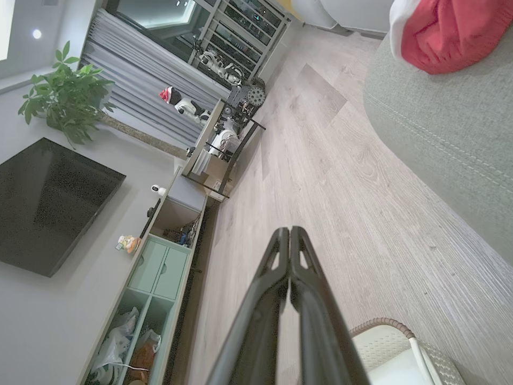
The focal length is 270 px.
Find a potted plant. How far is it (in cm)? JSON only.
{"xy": [68, 91], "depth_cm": 257.6}
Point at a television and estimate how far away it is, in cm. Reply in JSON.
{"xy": [23, 213], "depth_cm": 167.7}
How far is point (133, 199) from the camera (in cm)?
236.5
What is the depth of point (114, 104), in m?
3.216
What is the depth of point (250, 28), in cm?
335.1
